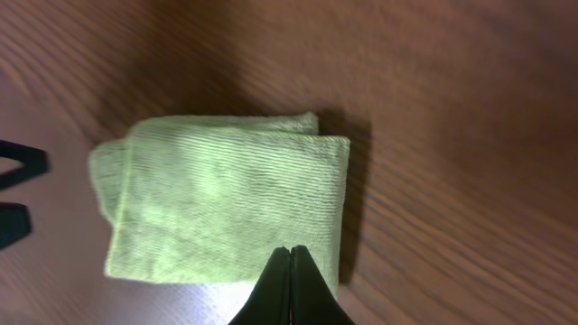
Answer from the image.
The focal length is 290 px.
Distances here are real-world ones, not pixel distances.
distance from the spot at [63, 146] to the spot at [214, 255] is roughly 18.9 centimeters
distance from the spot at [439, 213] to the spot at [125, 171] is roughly 20.6 centimeters
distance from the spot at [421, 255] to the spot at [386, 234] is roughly 2.4 centimeters
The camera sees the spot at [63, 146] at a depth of 26.5 centimeters.
